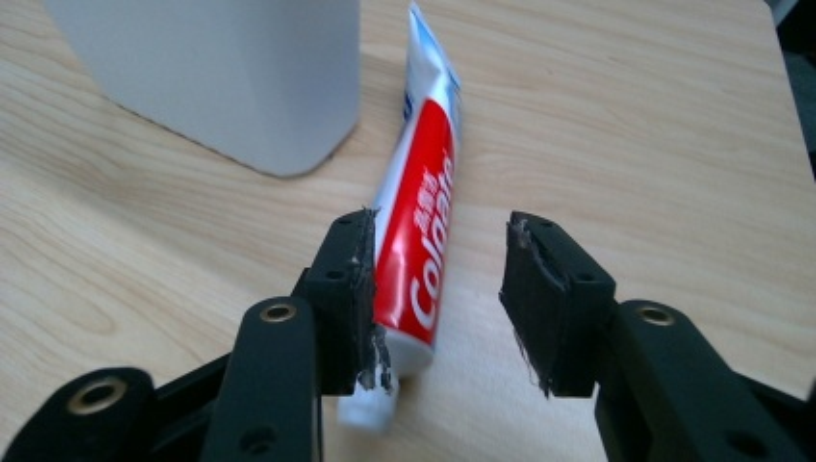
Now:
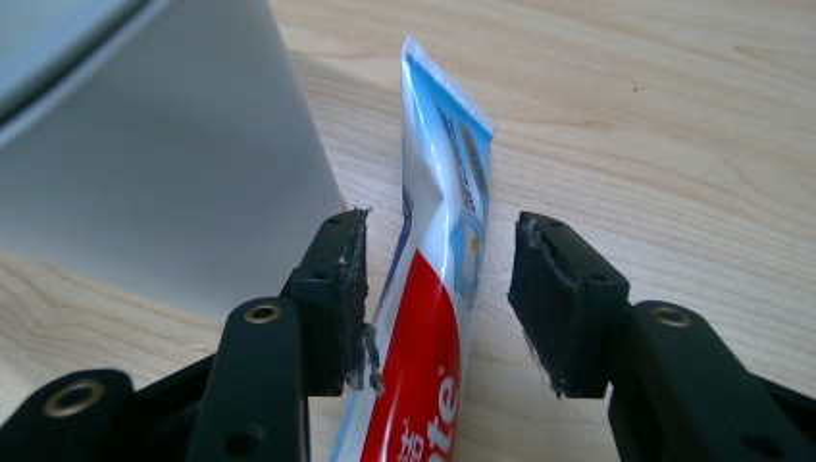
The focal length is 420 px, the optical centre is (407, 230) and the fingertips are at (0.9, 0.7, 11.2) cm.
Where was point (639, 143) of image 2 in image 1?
[554, 98]
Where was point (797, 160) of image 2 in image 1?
[650, 112]
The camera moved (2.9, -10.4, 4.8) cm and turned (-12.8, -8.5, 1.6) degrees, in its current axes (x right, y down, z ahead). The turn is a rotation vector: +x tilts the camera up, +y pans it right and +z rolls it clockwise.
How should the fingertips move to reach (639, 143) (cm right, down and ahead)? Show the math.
Same point in image 1: (554, 98)
Lens distortion: small
Without the rotation = (554, 98) rotated by (12.8, 8.5, -1.6) degrees = (644, -36)
Parallax in y = -36 - 143 = -179 px
Pixels from centre = -36 - 230 = -266 px
Depth = (focal length * move down - pixels from centre * move ahead) / parallax = (420 * (-10.4) - (-266) * 4.8) / (-179) = (-4368 - (-1276.8)) / (-179) = -3091.2 / (-179) = 17.3 cm
Right of the camera = (x - centre x) * depth / focal length = (639 - 407) * 17.3 / 420 = 9.6 cm
Down from the camera = (y - centre y) * depth / focal length = (143 - 230) * 17.3 / 420 = -3.6 cm
Offset = (right, down, depth) - fingertips = (9.6, -3.6, 17.3) - (0.9, 0.7, 11.2) = (8.7, -4.3, 6.1) cm
Is that point where the fingertips would close? no
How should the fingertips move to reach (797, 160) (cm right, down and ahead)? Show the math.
Same point in image 1: (650, 112)
Lens distortion: small
Without the rotation = (650, 112) rotated by (12.8, 8.5, -1.6) degrees = (769, -29)
Parallax in y = -29 - 160 = -189 px
Pixels from centre = -29 - 230 = -259 px
Depth = (focal length * move down - pixels from centre * move ahead) / parallax = (420 * (-10.4) - (-259) * 4.8) / (-189) = (-4368 - (-1243.2)) / (-189) = -3124.8 / (-189) = 16.5 cm
Right of the camera ~ 15.5 cm
Down from the camera ~ -2.8 cm
Offset = (right, down, depth) - fingertips = (15.5, -2.8, 16.5) - (0.9, 0.7, 11.2) = (14.6, -3.5, 5.3) cm
Is that point where the fingertips would close? no
